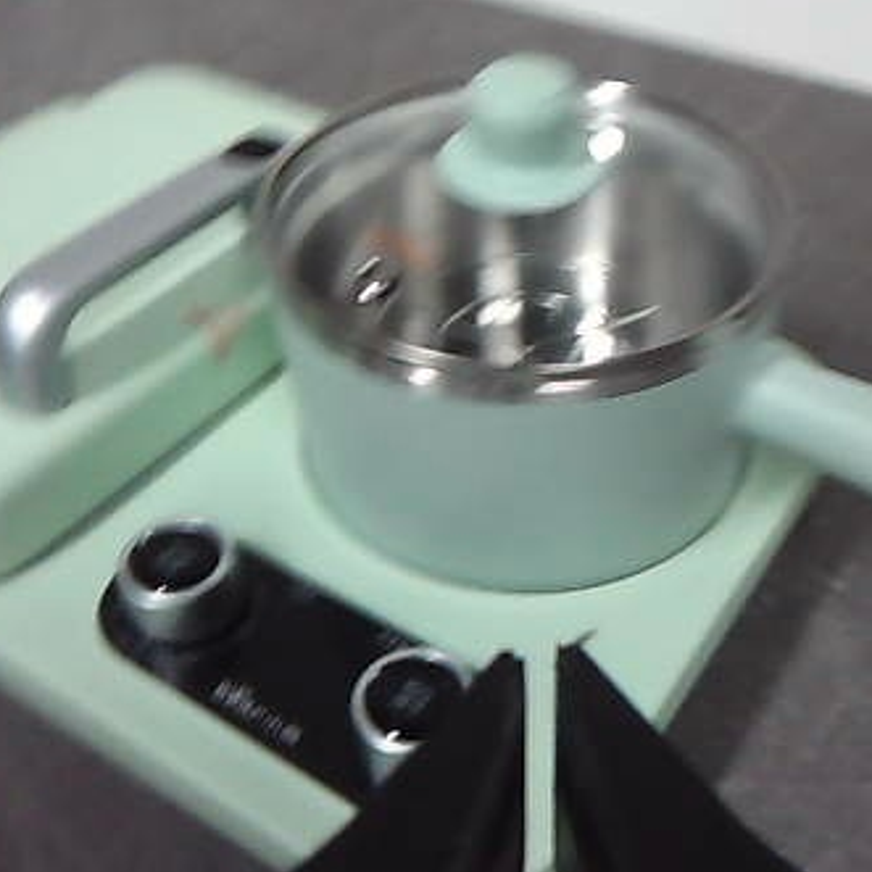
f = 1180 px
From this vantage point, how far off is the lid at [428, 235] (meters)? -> about 0.404 meters
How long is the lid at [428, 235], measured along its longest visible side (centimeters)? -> about 15.6 centimeters
